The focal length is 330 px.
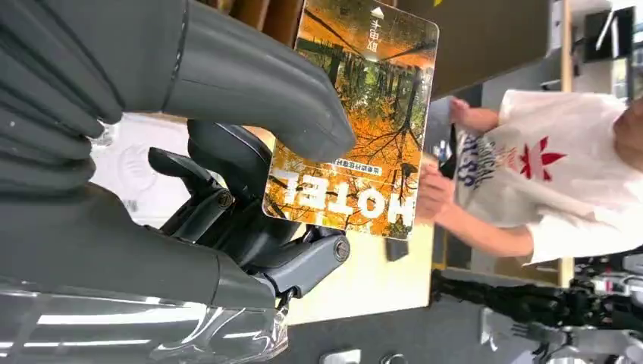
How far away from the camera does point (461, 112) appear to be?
1.112 metres

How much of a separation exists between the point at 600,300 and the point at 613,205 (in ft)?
3.907

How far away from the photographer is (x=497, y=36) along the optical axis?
0.351m

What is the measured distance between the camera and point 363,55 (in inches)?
4.87

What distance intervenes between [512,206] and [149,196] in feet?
3.123

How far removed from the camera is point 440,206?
569mm

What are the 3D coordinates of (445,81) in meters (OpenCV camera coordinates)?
(0.152, -0.127, 0.403)

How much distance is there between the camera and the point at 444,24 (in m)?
0.419

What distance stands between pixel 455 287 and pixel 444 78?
2168 millimetres

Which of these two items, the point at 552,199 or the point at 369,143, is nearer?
the point at 369,143

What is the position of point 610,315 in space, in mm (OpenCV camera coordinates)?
(1347, 612, 1521)

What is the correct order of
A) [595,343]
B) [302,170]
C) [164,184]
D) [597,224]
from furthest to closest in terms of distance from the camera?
[595,343] > [597,224] > [164,184] > [302,170]

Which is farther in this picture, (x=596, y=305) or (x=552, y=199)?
(x=596, y=305)

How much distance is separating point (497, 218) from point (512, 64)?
0.739m

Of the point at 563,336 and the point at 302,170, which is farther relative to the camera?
the point at 563,336

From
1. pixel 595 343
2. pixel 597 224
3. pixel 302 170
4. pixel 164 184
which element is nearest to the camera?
pixel 302 170

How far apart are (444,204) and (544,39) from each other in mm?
313

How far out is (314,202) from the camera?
0.120 m

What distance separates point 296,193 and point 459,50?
363mm

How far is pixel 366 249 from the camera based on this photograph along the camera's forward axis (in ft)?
1.690

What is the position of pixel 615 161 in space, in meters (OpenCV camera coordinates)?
(0.745, -0.057, 0.825)

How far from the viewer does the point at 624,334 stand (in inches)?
54.19

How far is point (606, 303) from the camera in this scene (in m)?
1.592
